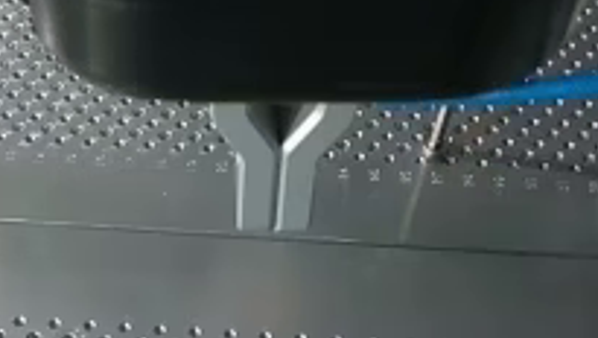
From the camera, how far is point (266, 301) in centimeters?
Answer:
~51.4 centimetres
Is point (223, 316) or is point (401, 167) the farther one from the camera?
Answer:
point (401, 167)
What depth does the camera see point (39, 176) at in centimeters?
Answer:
~55.7 centimetres
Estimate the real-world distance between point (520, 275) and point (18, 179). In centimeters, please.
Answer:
~31.5 centimetres
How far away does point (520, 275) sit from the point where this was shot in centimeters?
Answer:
~54.4 centimetres
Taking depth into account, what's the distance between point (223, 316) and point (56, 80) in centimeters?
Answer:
~22.5 centimetres
